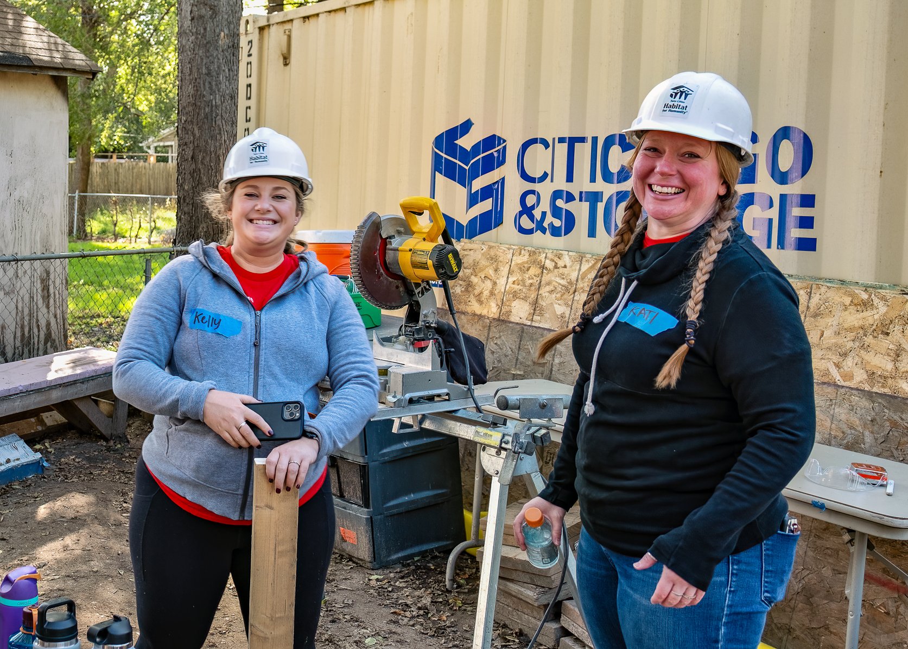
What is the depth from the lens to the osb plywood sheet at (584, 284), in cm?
480.1
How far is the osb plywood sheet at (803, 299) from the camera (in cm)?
390.2
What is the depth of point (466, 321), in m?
5.39
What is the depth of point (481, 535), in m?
5.05
